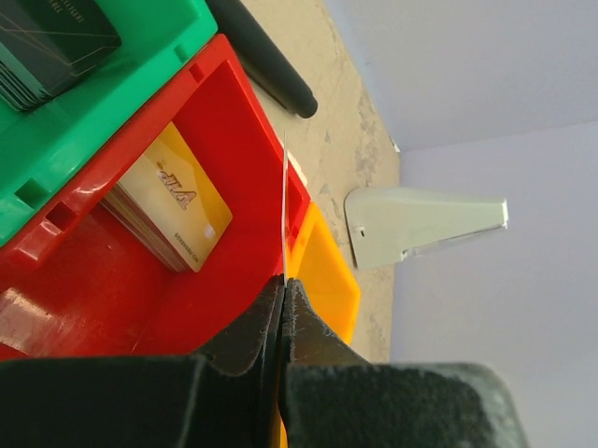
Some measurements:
Along the camera's viewing axis, the spot at (504,185) is 70.4 cm out.
Between the spot at (582,275) and the spot at (415,189), the more distant from the lens is the spot at (582,275).
Seen from the camera, the spot at (546,155) lies at a depth of 68.9 cm.
The picture puts the spot at (89,170) at a depth of 11.9 cm.
The distance from the camera to the spot at (483,356) comes out to 60.8 cm.
The spot at (551,95) appears at a camera distance of 62.3 cm.
